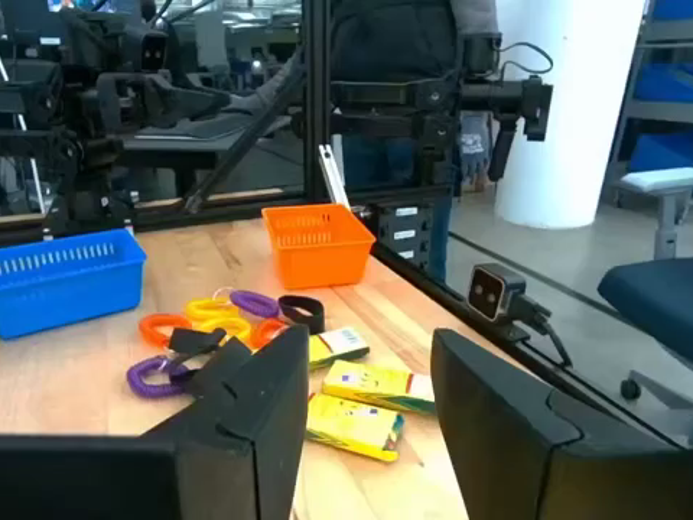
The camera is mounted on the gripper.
What is the depth value of the point at (x=328, y=23)? 28.7 inches
Which has more distance from the camera: the point at (x=93, y=419) or the point at (x=394, y=223)? The point at (x=394, y=223)
Need depth of the point at (x=325, y=109) from the camera. 30.6 inches
Is the point at (x=412, y=423) located more distant from the camera compared to the point at (x=71, y=305)? Reply YES or NO. NO
How far does the point at (x=412, y=423) sit from the point at (x=406, y=273)? 10.8 inches
How far is the point at (x=406, y=273) from where the picture was taken? 23.2 inches
How far is it from the point at (x=328, y=23) over to the point at (x=71, y=305)? 21.9 inches
